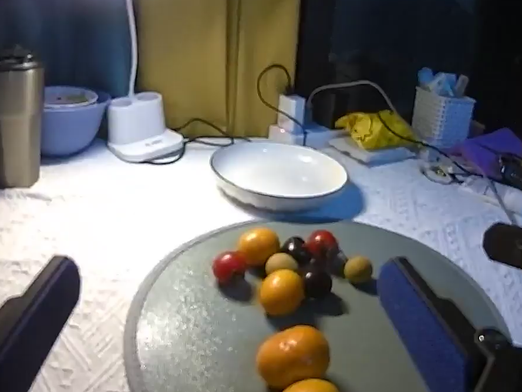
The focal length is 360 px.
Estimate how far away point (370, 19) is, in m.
0.673
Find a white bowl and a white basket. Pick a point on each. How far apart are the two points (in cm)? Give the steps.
White bowl: at (263, 174), depth ≈ 48.0 cm
White basket: at (439, 118), depth ≈ 57.4 cm
Gap in the image plane ≈ 35.4 cm
Depth gap = 57.4 - 48.0 = 9.4 cm
Total distance = sqrt(gap in the image plane^2 + depth gap^2) = sqrt(35.4^2 + 9.4^2) = 36.6 cm
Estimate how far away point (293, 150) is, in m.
0.519
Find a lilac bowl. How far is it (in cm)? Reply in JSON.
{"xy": [70, 126], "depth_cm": 45.3}
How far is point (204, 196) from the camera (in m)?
0.424
